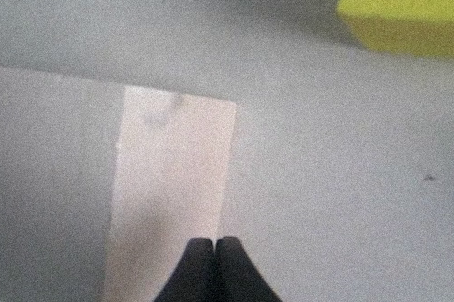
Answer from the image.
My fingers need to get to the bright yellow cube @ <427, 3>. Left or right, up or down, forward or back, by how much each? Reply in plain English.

The fingertips need to go 2.0 inches to the right, 2.7 inches up and 0.4 inches forward.

